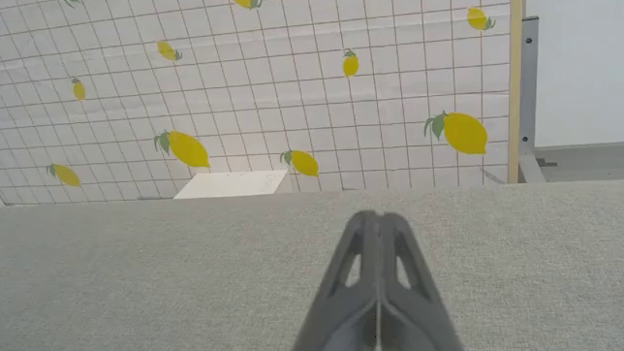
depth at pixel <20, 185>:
127 centimetres
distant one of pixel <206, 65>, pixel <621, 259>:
Pixel <206, 65>
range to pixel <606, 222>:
33 centimetres
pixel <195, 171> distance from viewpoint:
110 centimetres
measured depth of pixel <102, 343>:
32 centimetres
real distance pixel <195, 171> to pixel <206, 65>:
25 centimetres
